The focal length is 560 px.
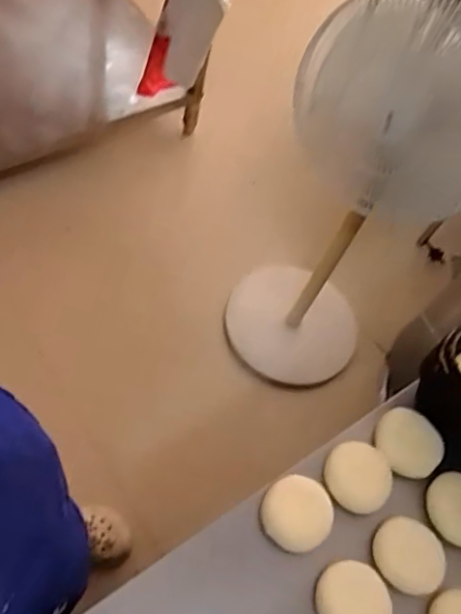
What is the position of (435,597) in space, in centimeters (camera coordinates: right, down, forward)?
(17.5, 25.0, 49.2)

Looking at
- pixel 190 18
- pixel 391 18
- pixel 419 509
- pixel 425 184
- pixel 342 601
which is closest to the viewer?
pixel 342 601

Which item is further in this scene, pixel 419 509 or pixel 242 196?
pixel 242 196

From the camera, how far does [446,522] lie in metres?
0.533

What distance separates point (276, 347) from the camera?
4.756 feet

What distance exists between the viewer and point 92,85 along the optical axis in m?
1.619

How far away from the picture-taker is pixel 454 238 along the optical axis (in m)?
1.756

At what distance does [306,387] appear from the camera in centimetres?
139.1

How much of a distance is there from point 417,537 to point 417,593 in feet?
0.152

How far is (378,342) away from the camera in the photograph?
1492 mm

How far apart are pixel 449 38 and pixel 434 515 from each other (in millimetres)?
614

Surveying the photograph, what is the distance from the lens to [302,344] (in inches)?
56.35

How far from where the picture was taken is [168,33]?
4.365 feet

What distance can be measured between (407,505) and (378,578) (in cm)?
8.4

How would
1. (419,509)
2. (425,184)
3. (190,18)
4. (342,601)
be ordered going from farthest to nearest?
(190,18)
(425,184)
(419,509)
(342,601)

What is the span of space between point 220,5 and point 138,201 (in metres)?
0.775

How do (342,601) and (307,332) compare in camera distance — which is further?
(307,332)

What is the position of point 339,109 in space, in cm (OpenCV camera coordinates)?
(17.5, -32.1, 96.0)

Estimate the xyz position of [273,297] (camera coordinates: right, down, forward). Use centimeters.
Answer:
(11.2, -2.3, 152.3)

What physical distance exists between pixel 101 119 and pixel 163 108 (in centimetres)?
18.2

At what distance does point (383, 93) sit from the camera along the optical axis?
90.3cm

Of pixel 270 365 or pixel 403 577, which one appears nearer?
pixel 403 577

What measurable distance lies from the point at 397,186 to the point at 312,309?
455 millimetres
